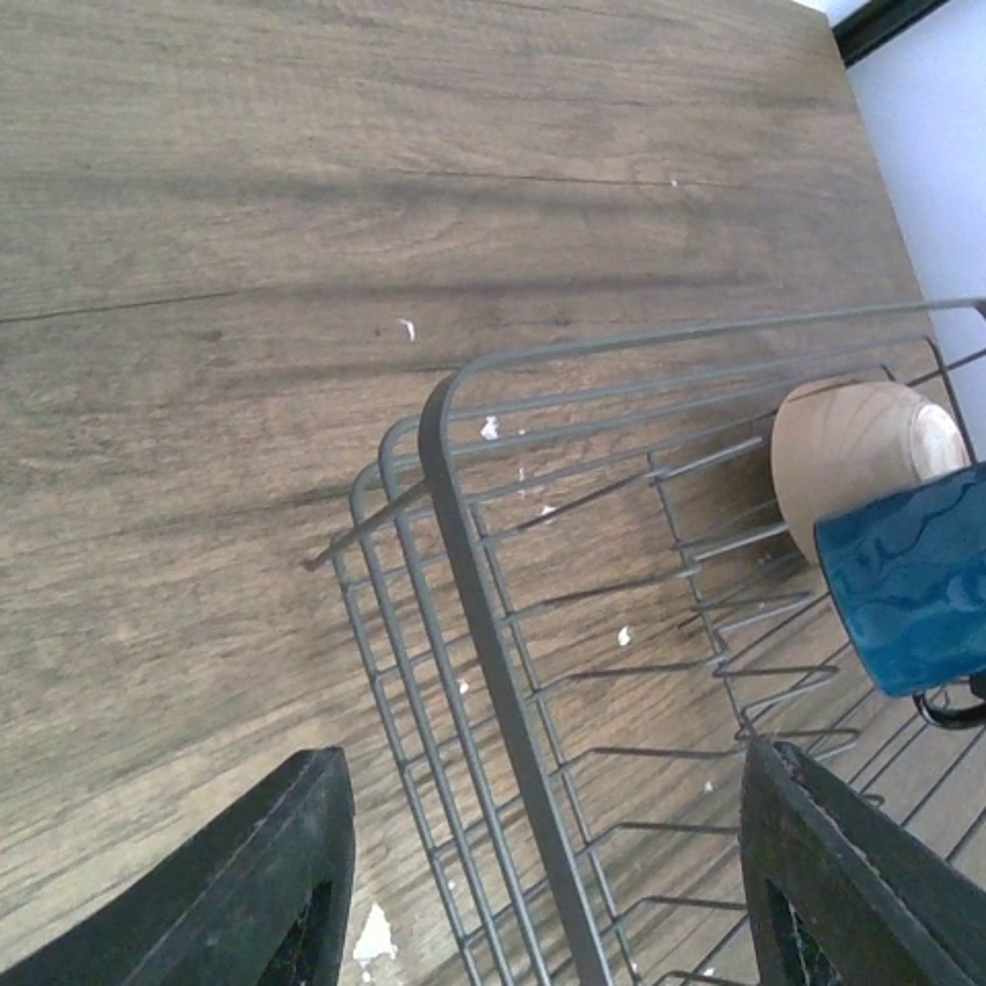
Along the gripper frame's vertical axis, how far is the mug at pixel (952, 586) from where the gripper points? 9.6 centimetres down
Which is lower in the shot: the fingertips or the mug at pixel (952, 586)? The fingertips
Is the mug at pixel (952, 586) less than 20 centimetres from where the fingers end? No
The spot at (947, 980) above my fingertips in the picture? No
